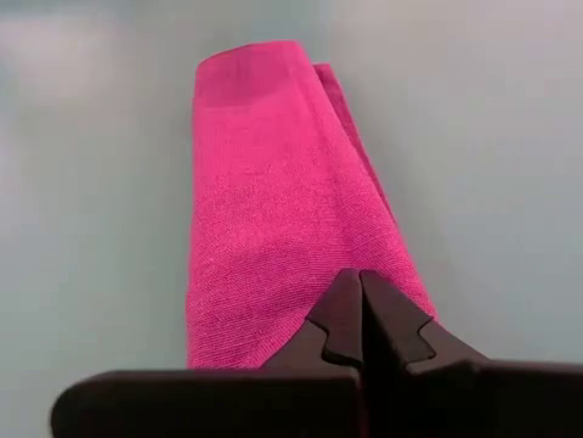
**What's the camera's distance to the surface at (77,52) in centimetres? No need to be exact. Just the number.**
28

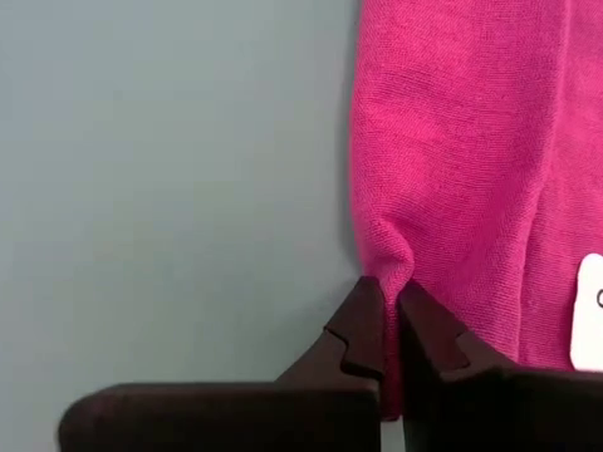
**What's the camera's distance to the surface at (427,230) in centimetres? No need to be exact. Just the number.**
13

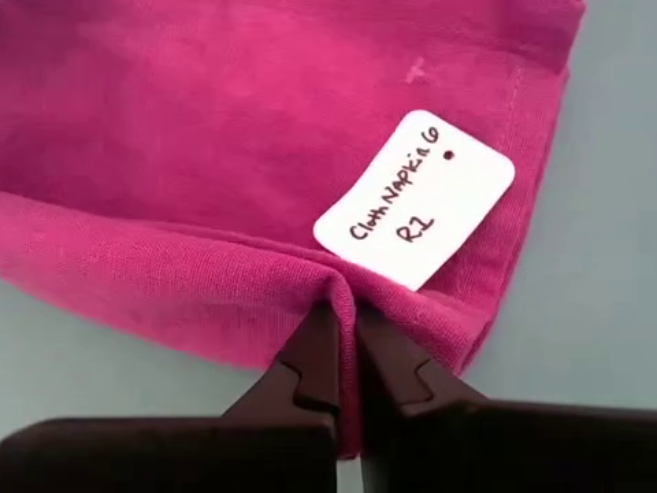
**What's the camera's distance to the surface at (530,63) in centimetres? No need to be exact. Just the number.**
16

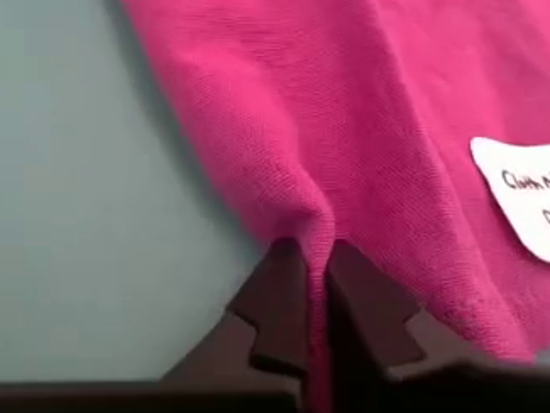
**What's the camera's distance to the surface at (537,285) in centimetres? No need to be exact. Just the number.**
13

